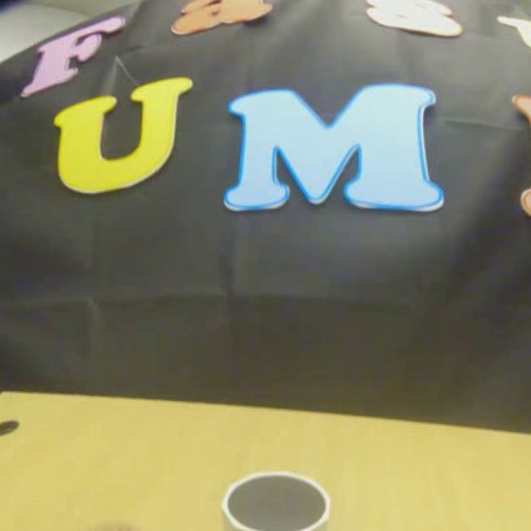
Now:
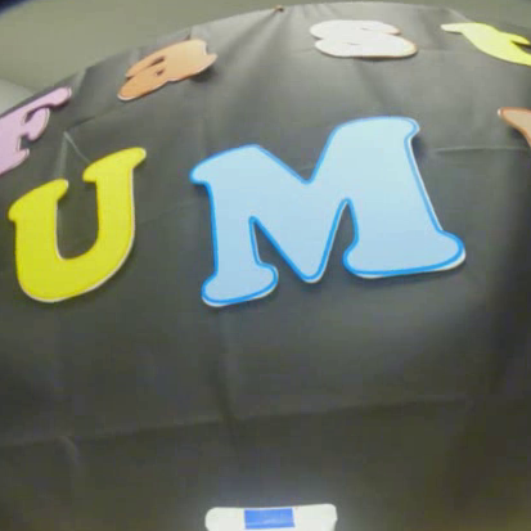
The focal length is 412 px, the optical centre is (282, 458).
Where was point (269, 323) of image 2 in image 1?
[276, 228]
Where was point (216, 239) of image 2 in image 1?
[243, 159]
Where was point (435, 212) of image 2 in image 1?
[427, 166]
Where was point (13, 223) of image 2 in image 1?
[58, 127]
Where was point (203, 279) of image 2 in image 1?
[227, 188]
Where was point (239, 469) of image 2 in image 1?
[233, 334]
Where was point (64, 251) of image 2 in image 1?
[106, 153]
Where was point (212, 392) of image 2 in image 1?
[223, 276]
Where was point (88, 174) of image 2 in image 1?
[135, 94]
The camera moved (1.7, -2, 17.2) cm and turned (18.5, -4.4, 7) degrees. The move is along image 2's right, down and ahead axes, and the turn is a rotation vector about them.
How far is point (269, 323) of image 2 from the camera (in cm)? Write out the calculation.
In image 1: (276, 228)
Lens distortion: too large to triangulate
Depth by eye ~ 51.1 cm
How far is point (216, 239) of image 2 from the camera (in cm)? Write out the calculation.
In image 1: (243, 159)
Lens distortion: too large to triangulate
Depth by eye ~ 50.7 cm
